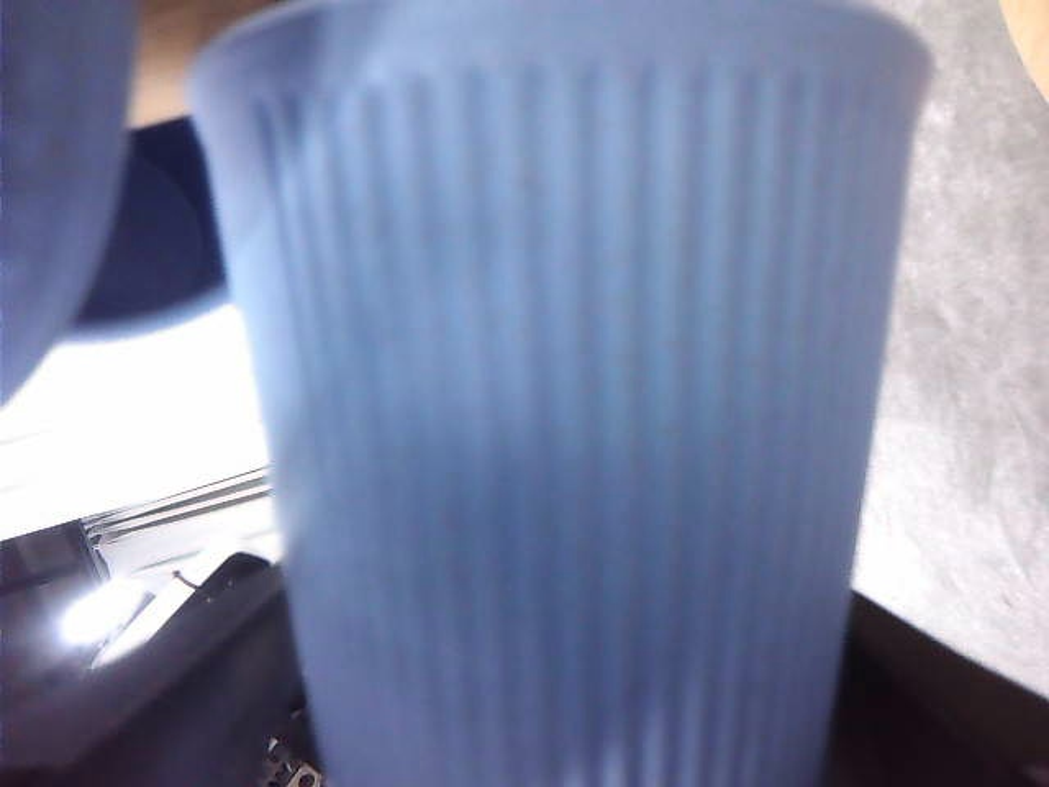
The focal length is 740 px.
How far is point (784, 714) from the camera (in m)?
0.079
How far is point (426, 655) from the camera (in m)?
0.070
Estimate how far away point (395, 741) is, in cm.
7.6
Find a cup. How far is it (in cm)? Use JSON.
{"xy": [563, 250], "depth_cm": 5.7}
